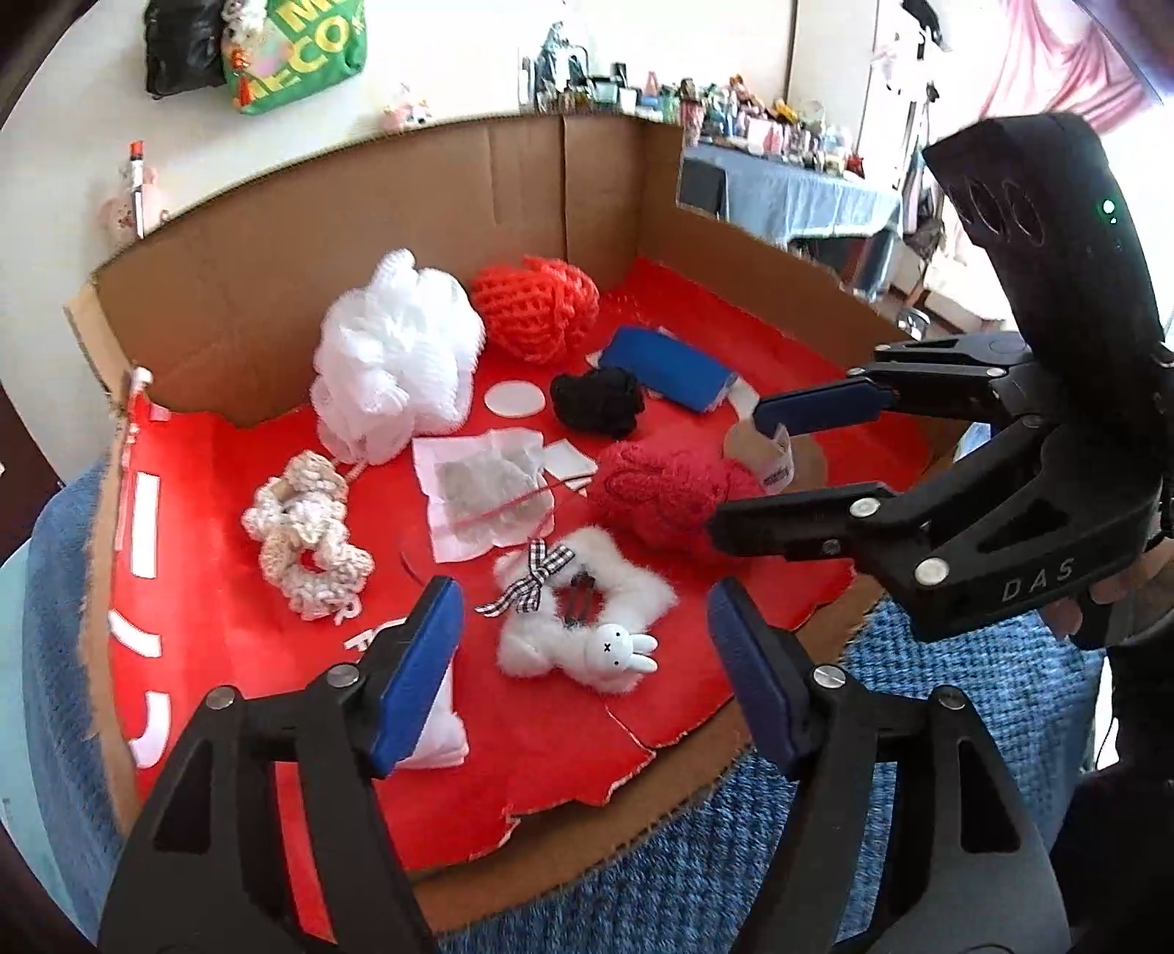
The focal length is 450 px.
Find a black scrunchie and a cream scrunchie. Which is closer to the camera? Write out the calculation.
Black scrunchie: at (599, 400), depth ≈ 20.6 cm
Cream scrunchie: at (308, 535), depth ≈ 14.1 cm
Comparison: 14.1 < 20.6
Answer: cream scrunchie
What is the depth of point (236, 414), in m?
0.21
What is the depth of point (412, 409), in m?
0.18
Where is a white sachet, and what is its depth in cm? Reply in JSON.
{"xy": [481, 492], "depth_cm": 17.9}
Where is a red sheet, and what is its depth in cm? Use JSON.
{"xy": [243, 646], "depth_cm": 12.4}
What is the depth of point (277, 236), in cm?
16.7
